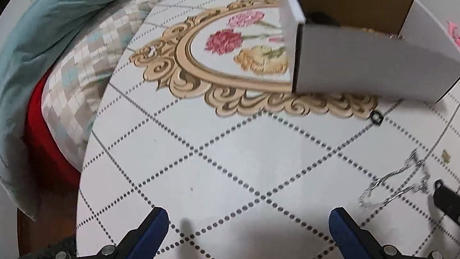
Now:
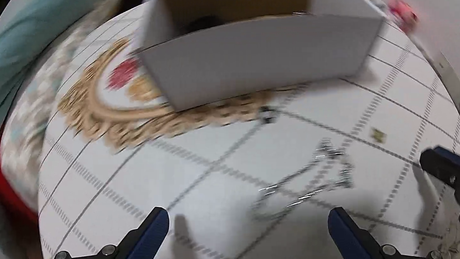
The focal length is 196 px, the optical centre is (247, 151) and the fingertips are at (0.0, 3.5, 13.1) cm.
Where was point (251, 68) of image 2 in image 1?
[376, 75]
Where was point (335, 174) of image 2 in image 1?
[418, 180]
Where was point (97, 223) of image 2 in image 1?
[180, 188]
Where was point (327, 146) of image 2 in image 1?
[415, 156]
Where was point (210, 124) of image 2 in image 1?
[330, 113]
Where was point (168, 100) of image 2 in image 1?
[292, 80]
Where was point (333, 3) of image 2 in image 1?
[424, 36]
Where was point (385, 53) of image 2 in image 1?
[452, 89]
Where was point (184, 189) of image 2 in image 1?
[307, 166]
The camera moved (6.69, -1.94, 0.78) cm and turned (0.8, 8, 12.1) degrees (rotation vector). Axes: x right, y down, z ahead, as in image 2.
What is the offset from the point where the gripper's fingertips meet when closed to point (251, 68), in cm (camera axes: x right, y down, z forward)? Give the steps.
Same point in image 1: (376, 75)
Lens distortion: too large to triangulate
Depth by eye ≈ 12.8 cm
Right of the camera ≈ 0.2 cm
Down from the camera ≈ -5.8 cm
From the fingertips = (right, down, depth) - fingertips = (0.2, -5.8, 12.8) - (0.0, 3.5, 13.1) = (0.2, -9.3, -0.3) cm
If I closed now, would that point be between the fingertips? no
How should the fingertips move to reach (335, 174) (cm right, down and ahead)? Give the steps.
Same point in image 1: (418, 180)
Lens distortion: too large to triangulate
Depth by eye ≈ 12.8 cm
Right of the camera ≈ 6.2 cm
Down from the camera ≈ 1.6 cm
From the fingertips = (right, down, depth) - fingertips = (6.2, 1.6, 12.8) - (0.0, 3.5, 13.1) = (6.2, -1.9, -0.3) cm
If I closed now, would that point be between the fingertips? no
